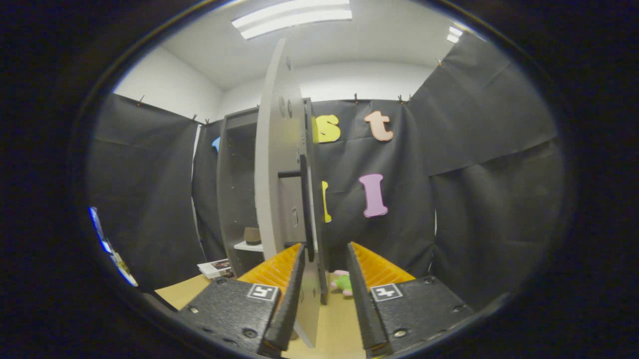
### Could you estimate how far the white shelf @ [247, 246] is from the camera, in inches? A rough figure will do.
Close to 20 inches.

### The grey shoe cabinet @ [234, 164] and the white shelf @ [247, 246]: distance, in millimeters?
Close to 409 millimeters.

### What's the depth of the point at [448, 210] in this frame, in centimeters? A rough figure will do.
Depth: 72 centimeters.

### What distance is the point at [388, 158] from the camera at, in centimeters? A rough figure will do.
Approximately 99 centimeters.

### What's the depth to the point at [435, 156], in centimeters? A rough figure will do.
The point at [435, 156] sits about 80 centimeters away.

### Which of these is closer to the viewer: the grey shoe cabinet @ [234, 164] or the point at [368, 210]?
the grey shoe cabinet @ [234, 164]

